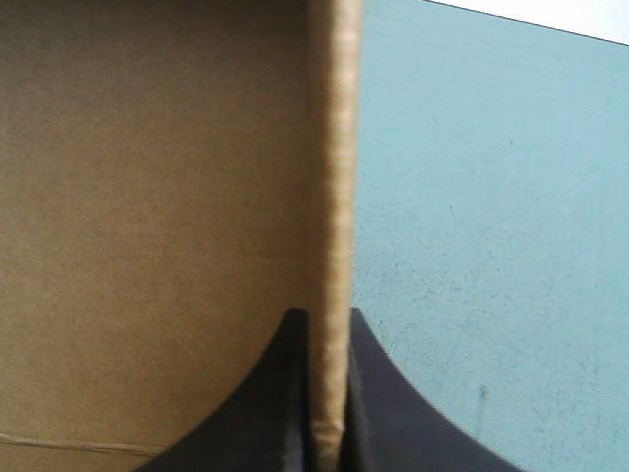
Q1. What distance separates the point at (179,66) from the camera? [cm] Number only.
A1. 16.1

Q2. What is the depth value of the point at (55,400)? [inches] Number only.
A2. 7.4

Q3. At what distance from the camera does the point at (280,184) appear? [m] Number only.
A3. 0.167

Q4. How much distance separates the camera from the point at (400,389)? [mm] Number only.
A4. 85

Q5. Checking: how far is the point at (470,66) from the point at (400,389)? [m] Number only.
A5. 0.447

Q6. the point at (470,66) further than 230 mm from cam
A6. yes

